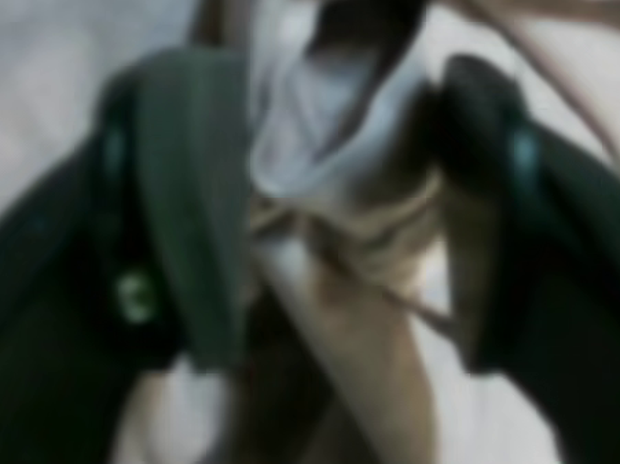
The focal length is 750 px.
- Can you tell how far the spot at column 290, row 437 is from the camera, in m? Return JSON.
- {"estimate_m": 0.143}
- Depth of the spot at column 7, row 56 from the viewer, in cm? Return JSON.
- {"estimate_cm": 12.6}
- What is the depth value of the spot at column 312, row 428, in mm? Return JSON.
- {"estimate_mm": 142}
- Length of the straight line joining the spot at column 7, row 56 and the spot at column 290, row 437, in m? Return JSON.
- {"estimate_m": 0.084}
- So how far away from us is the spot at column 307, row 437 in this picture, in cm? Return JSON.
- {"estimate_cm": 14.3}
